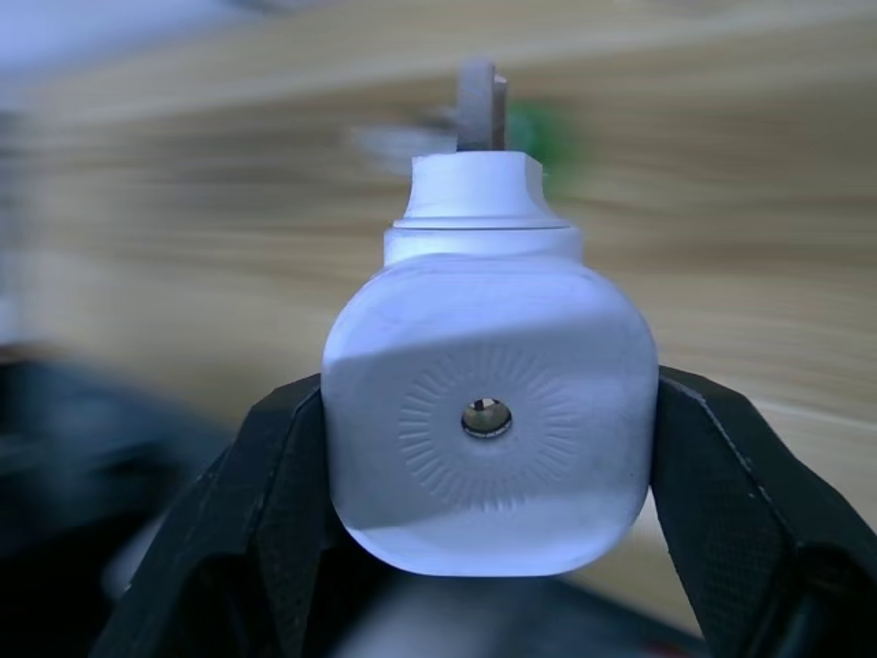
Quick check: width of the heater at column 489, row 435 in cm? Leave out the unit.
4.8
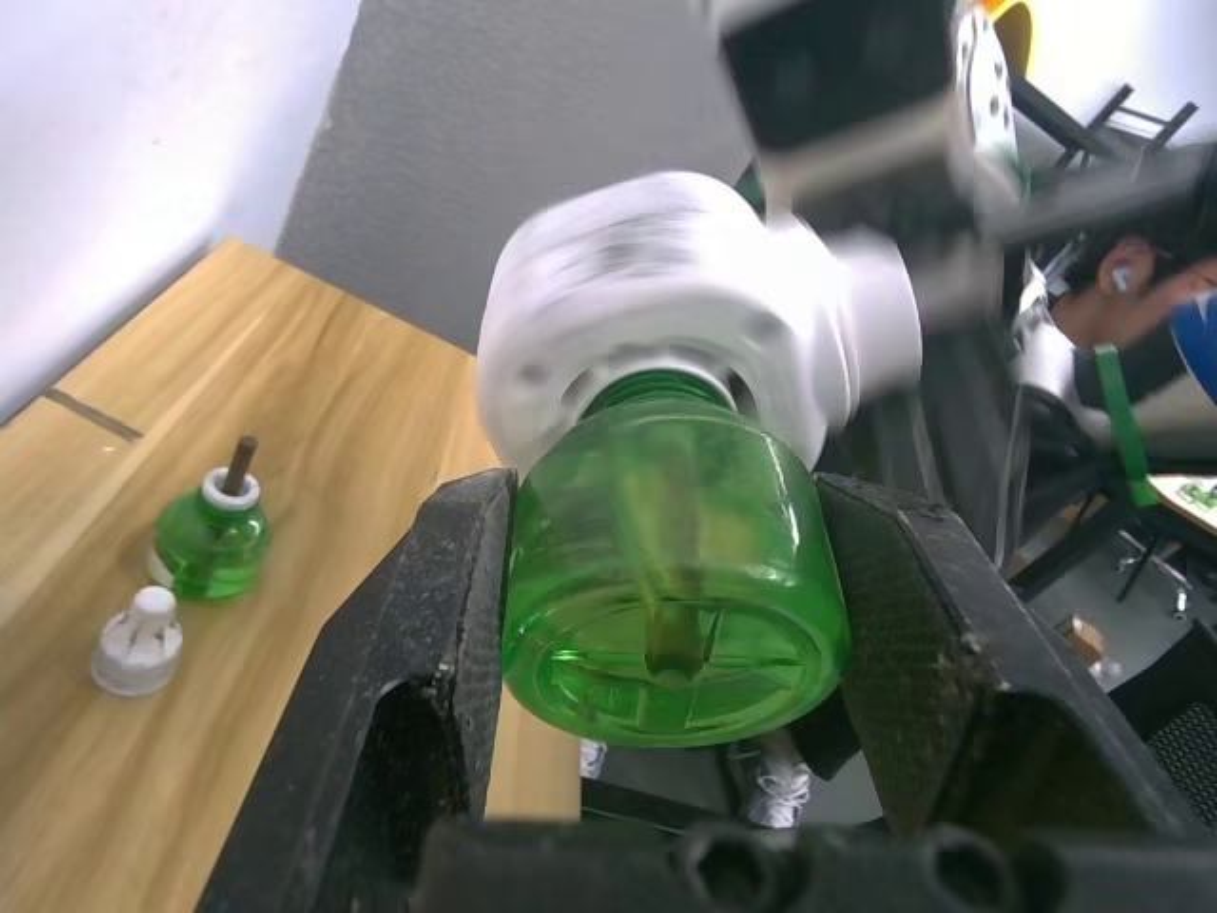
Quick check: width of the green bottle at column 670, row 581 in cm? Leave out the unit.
3.7
